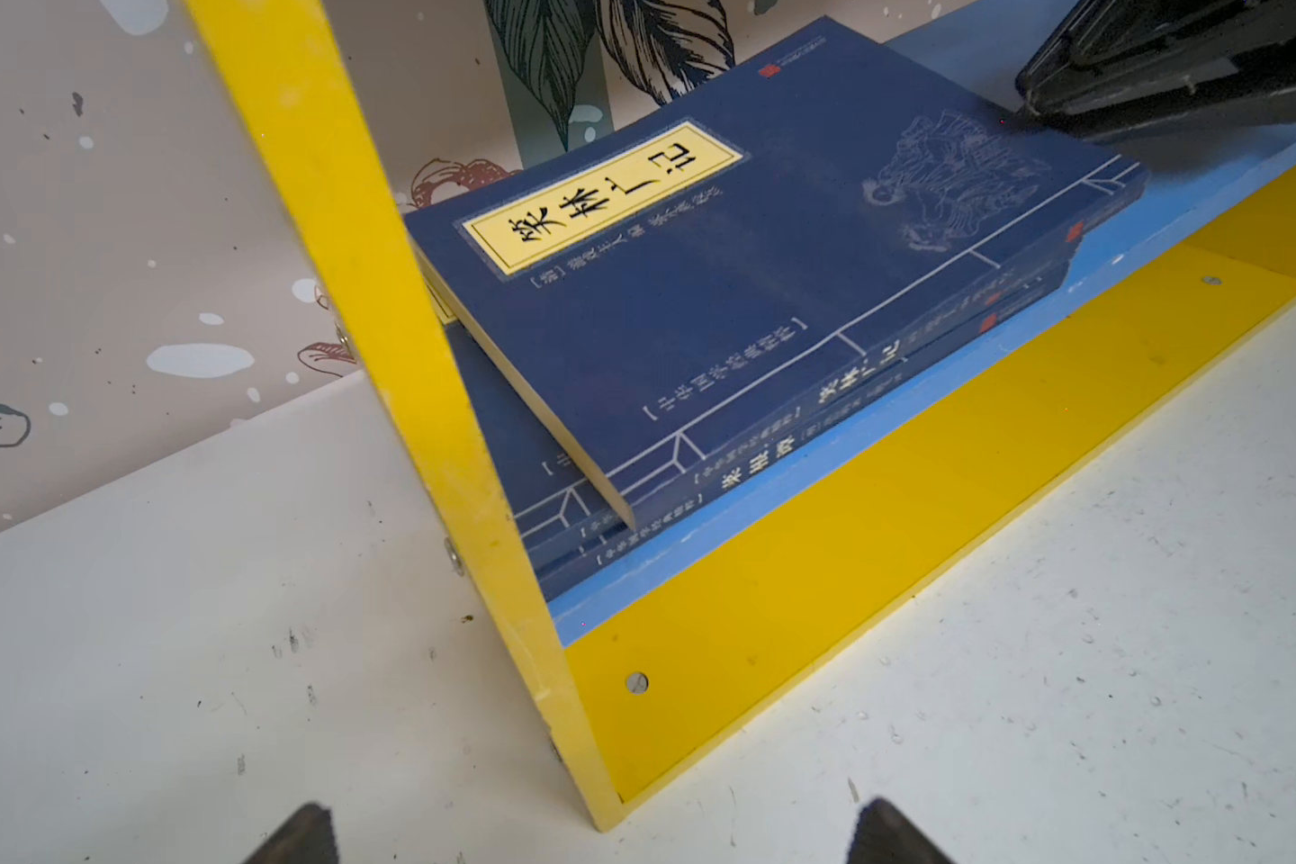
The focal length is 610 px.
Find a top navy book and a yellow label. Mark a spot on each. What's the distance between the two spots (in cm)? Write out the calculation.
Top navy book: pixel (692, 278), depth ≈ 17.2 cm
Yellow label: pixel (535, 226), depth ≈ 19.1 cm
Offset in the image plane ≈ 5.1 cm
Depth offset = 19.1 - 17.2 = 1.9 cm
Straight-line distance = √(offset in the image plane² + depth offset²) = √(5.1² + 1.9²) = 5.4 cm
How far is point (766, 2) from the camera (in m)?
0.504
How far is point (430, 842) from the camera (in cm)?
25.3
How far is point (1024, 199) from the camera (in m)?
0.174
